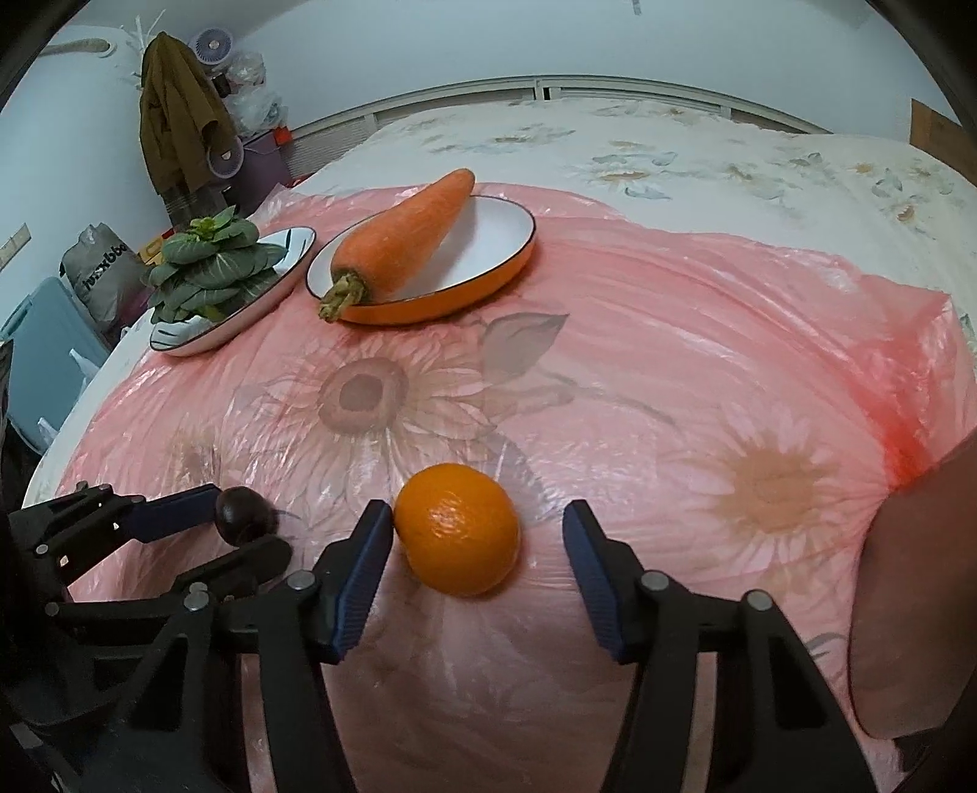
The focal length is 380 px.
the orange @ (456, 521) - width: 3.6 cm.
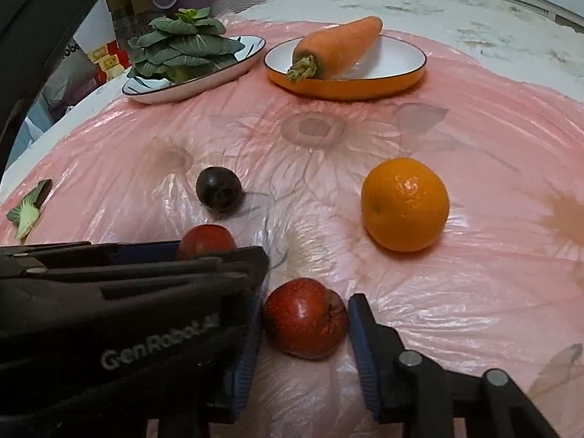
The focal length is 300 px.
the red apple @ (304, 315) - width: 3.2 cm.
